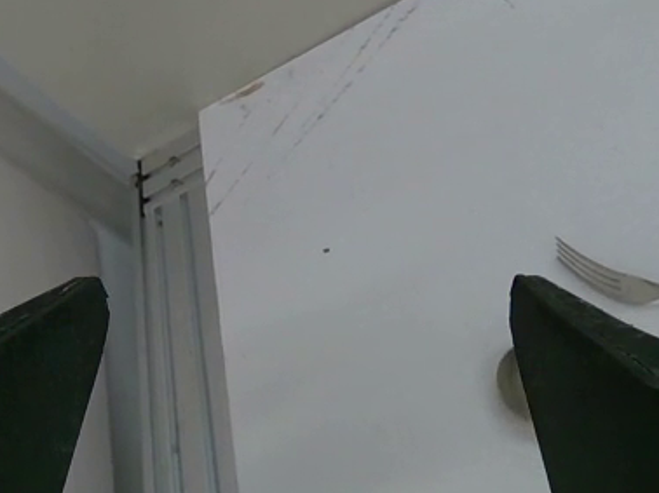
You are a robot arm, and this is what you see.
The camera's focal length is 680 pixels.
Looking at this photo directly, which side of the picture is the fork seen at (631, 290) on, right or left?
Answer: right
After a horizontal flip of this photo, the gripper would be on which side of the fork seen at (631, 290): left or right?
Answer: right
